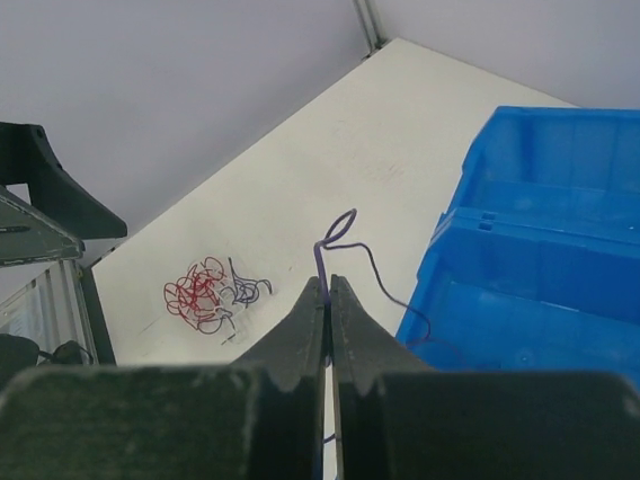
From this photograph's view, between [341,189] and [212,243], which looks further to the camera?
[212,243]

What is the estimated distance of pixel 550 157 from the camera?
47.2 centimetres

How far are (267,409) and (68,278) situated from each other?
85.4 cm

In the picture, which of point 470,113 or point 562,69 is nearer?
point 562,69

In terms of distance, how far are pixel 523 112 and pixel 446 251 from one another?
167 mm

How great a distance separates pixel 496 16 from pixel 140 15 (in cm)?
51.5

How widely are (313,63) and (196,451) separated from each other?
89.2 cm

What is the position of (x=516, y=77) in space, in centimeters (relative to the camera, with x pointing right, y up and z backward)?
(28.4, 23.5, -62.0)

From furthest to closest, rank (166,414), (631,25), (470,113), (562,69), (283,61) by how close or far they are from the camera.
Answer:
1. (283,61)
2. (470,113)
3. (562,69)
4. (631,25)
5. (166,414)

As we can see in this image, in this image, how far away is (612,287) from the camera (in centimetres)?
36.5

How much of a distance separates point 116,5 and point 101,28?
0.132 feet

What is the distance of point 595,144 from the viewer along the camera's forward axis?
1.421ft

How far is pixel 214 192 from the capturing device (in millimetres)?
760

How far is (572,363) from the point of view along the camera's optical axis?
395mm

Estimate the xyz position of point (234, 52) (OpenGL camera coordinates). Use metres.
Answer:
(-0.147, 0.325, -0.759)

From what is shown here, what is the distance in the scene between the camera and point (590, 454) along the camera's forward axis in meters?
0.03

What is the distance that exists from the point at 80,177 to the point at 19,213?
1.676ft

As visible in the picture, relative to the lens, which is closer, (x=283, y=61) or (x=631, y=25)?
(x=631, y=25)

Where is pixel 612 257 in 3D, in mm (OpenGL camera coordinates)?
(229, -14, -335)

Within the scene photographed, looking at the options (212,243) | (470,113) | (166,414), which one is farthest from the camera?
(212,243)

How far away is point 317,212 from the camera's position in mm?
634

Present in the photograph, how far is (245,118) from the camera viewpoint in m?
0.84

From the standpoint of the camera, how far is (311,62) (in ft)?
2.77
